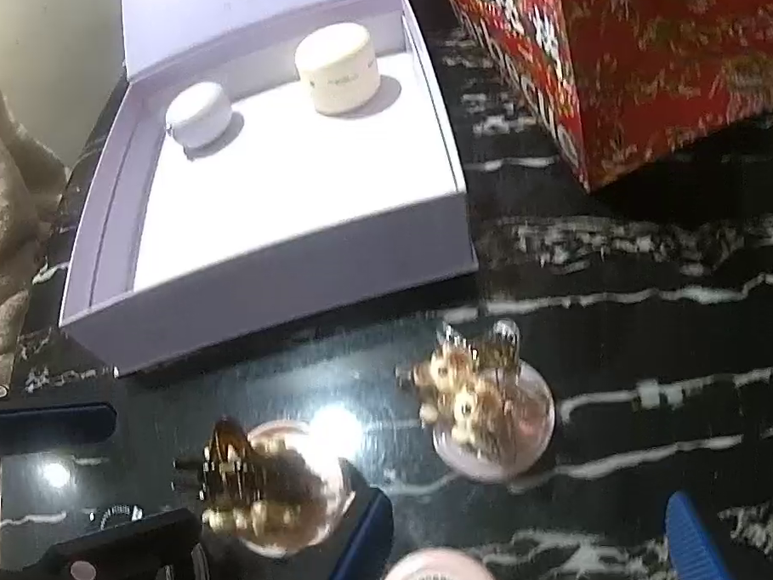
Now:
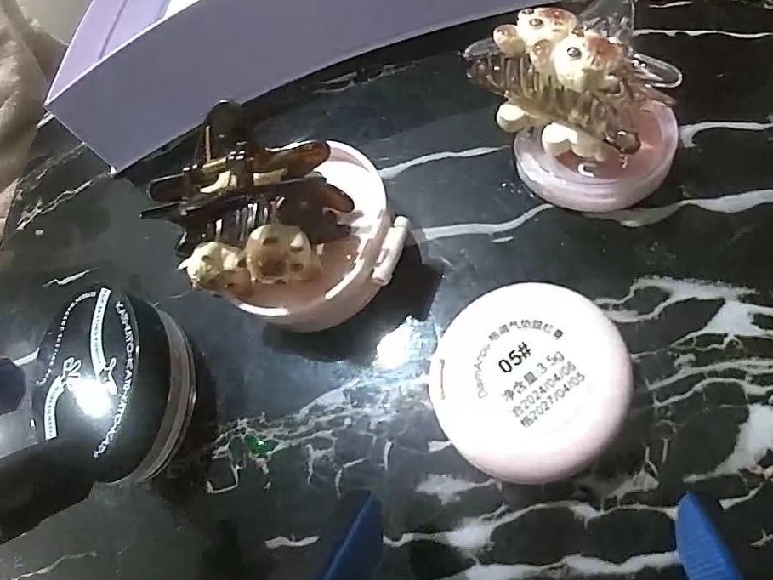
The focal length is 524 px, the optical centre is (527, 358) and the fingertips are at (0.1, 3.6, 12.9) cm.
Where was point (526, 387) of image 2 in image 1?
out of view
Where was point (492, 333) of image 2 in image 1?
out of view
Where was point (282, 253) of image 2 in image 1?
[277, 523]
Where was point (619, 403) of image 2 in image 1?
out of view
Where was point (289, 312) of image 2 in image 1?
[281, 551]
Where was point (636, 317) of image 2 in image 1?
[515, 560]
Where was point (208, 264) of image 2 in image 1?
[225, 523]
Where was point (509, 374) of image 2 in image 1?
out of view
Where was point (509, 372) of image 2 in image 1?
out of view
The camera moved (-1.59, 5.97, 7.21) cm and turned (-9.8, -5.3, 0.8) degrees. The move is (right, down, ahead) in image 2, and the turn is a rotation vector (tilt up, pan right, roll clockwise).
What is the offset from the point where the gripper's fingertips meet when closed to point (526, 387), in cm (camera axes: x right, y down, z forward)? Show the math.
Match in image 1: out of view, so can't triangulate
Depth by eye ≈ 12.2 cm
Right of the camera = (x - centre x) * depth / focal length = (526 - 527) * 12.2 / 524 = 0.0 cm
Down from the camera = (y - centre y) * depth / focal length = (387 - 358) * 12.2 / 524 = 0.7 cm
Offset = (right, down, depth) - fingertips = (0.0, 0.7, 12.2) - (0.1, 3.6, 12.9) = (-0.1, -2.9, -0.7) cm
Would the fingertips close on that exact spot? no
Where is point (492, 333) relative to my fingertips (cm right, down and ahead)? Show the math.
Match in image 1: out of view, so can't triangulate
Depth by eye ≈ 12.6 cm
Right of the camera = (x - centre x) * depth / focal length = (492 - 527) * 12.6 / 524 = -0.8 cm
Down from the camera = (y - centre y) * depth / focal length = (333 - 358) * 12.6 / 524 = -0.6 cm
Offset = (right, down, depth) - fingertips = (-0.8, -0.6, 12.6) - (0.1, 3.6, 12.9) = (-0.9, -4.2, -0.3) cm
Would the fingertips close on that exact spot? no
